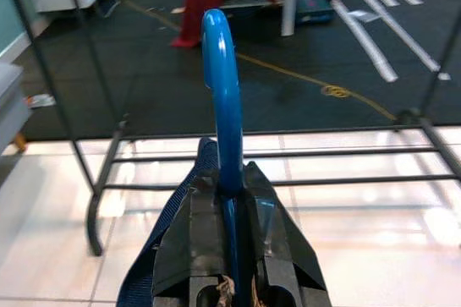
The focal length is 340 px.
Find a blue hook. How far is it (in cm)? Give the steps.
Position in the image: (217, 46)
Opposite edges: (213, 9), (234, 196)
Size in pixels = sqrt((234 - 213)^2 + (196 - 9)^2) = 188 px
True size: about 4.9 cm
Distance from the camera = focal length * true size / size in pixels = 340 * 4.9 / 188 = 8.9 cm
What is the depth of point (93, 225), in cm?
91.0
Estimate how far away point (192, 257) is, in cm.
6.7
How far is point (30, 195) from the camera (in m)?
1.15
